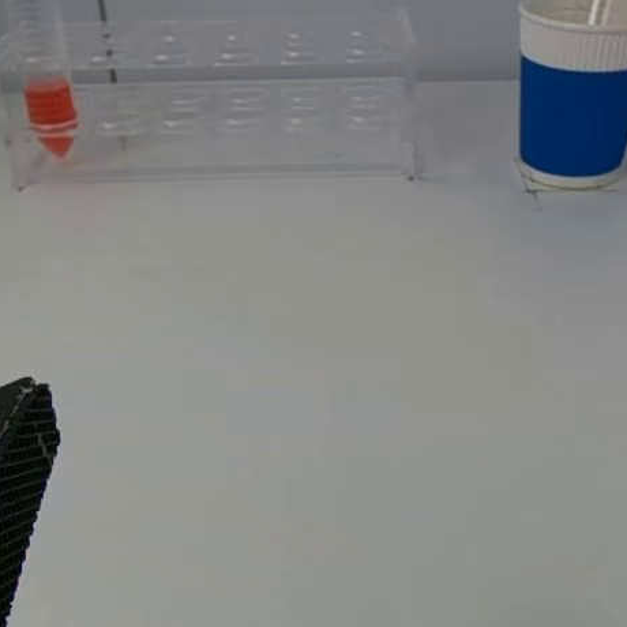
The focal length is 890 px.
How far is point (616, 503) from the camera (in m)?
0.307
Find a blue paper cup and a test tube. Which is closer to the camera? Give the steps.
Blue paper cup: at (582, 60), depth ≈ 45.0 cm
Test tube: at (37, 64), depth ≈ 49.7 cm
Compare the depths: 45.0 < 49.7
Answer: blue paper cup
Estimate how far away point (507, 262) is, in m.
0.440
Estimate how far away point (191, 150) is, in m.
0.528
